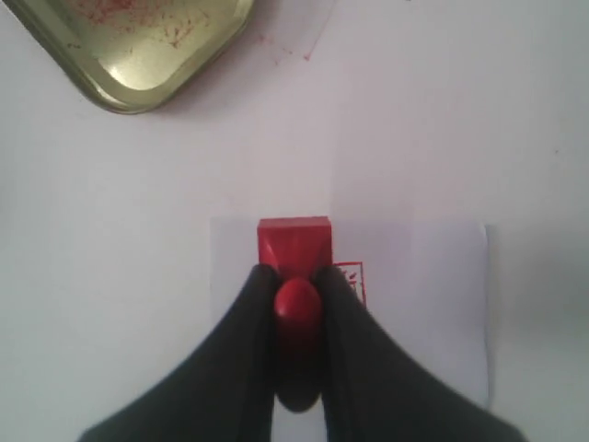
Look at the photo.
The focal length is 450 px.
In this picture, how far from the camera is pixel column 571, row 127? 17.6 centimetres.
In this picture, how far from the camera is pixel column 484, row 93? 18.0 centimetres.
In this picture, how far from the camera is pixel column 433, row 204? 18.1 centimetres.
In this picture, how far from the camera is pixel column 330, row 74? 18.7 centimetres.
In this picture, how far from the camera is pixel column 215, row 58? 18.7 centimetres.
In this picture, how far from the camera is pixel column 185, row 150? 19.4 centimetres.
